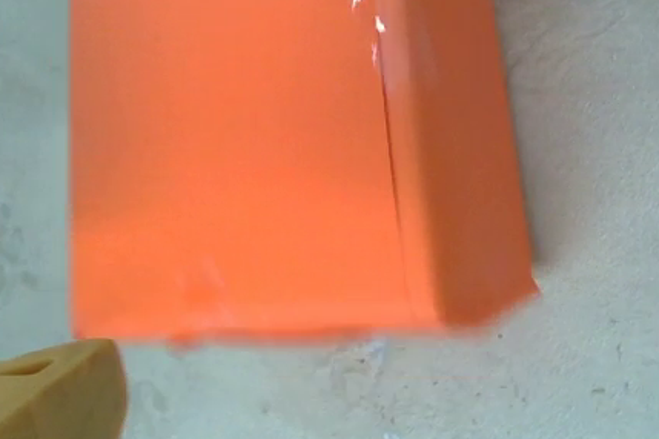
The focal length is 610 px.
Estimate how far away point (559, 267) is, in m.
0.20
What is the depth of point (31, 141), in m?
0.39
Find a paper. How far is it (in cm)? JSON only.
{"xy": [257, 94], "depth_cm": 16.8}
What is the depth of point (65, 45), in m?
0.37
